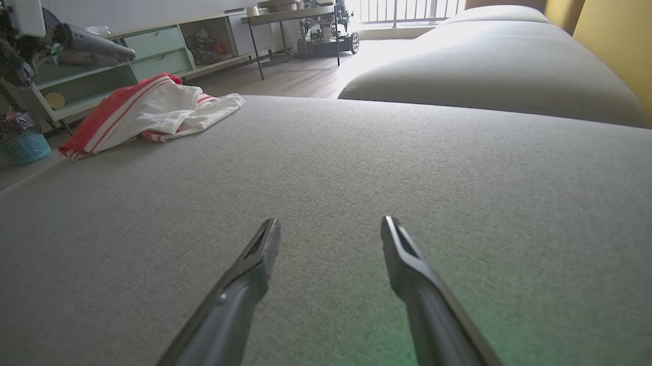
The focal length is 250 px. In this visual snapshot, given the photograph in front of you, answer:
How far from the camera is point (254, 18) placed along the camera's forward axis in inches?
77.88

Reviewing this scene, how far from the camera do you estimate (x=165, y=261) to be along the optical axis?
15.8cm

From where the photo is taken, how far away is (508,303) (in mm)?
109

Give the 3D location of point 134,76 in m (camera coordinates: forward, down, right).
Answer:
(1.730, -0.907, -1.355)

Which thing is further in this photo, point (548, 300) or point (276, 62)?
point (276, 62)

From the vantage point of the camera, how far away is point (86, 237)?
190 mm

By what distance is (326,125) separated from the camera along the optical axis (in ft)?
0.921

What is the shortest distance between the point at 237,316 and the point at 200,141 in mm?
270

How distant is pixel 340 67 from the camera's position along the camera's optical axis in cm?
228.6

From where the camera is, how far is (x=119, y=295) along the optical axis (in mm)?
146

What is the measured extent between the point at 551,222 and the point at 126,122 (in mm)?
460

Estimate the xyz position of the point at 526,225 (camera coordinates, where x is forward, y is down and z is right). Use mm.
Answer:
(138, 12, 111)

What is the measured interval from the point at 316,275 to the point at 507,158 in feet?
0.558

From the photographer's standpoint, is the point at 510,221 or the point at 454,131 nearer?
the point at 510,221

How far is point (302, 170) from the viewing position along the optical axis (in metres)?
0.209

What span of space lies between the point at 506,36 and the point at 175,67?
2.172 metres

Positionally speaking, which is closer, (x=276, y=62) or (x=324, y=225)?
(x=324, y=225)

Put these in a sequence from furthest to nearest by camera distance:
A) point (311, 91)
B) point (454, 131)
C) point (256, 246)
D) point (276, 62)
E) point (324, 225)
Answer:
point (276, 62)
point (311, 91)
point (454, 131)
point (324, 225)
point (256, 246)

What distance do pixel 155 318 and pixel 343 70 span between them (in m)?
2.406

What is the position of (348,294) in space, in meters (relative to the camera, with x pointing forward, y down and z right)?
(0.123, 0.044, 0.011)

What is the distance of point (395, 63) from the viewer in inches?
23.19

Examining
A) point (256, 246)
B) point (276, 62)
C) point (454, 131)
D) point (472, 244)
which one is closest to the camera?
point (256, 246)

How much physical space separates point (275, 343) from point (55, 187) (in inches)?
12.80
